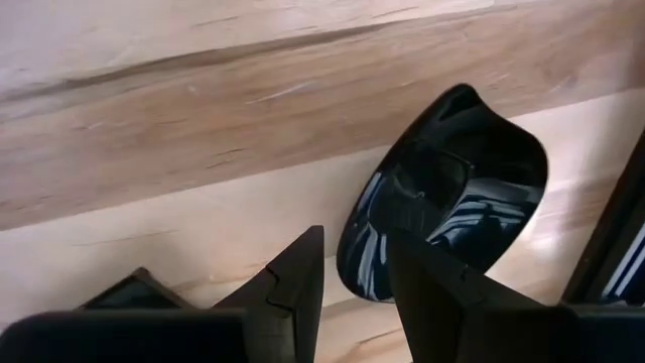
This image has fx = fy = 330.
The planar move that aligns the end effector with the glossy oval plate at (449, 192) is 0.042m to the right and 0.002m up.
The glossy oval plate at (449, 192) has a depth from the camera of 0.141m.
